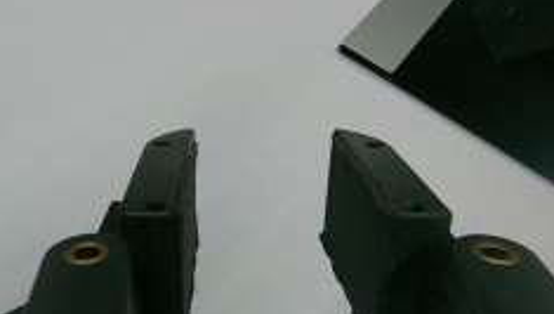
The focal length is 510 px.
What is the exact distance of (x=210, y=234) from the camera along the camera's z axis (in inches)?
7.80

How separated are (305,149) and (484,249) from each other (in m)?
0.15

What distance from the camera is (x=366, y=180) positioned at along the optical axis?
9.3cm

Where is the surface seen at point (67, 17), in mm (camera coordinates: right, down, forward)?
(-102, -68, 246)

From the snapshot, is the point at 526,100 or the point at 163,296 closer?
the point at 163,296

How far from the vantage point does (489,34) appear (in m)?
0.28

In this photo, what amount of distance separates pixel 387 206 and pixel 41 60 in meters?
0.20

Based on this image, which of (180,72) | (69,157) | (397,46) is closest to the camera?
(69,157)

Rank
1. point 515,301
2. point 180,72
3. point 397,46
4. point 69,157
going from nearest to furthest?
point 515,301, point 69,157, point 180,72, point 397,46

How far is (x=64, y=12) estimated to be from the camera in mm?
248

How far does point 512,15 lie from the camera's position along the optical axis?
0.27 meters

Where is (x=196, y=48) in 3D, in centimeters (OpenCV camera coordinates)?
(-3.9, -5.2, 24.9)

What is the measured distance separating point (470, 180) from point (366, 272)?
6.19 inches

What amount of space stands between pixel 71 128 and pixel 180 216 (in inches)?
5.90

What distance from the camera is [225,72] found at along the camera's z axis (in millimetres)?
244

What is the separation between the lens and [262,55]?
0.25 m

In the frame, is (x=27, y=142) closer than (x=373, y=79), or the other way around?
(x=27, y=142)

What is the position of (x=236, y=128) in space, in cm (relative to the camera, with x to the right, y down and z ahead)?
(-1.8, -1.2, 22.7)

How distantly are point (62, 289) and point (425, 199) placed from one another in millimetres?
58

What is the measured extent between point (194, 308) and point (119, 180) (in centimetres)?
6.1

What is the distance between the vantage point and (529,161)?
0.24 metres

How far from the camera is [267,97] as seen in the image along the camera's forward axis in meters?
0.24

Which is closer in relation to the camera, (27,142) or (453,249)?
(453,249)
